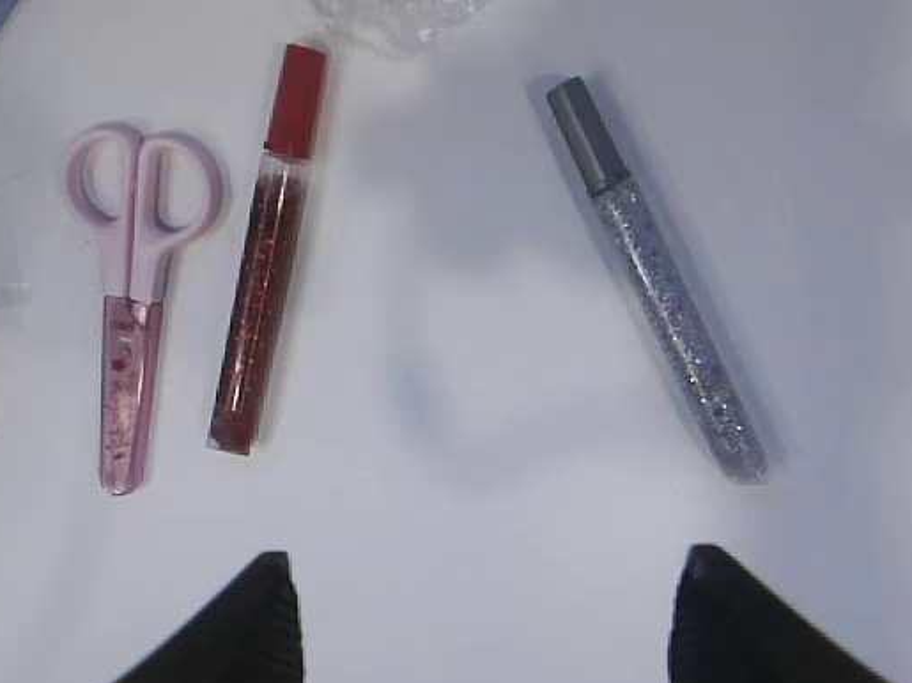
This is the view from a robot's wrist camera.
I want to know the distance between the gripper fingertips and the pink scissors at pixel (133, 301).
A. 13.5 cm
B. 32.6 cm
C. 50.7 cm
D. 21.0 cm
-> D
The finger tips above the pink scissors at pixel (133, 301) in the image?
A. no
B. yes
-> A
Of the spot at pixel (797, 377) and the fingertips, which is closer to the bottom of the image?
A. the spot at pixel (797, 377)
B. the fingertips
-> B
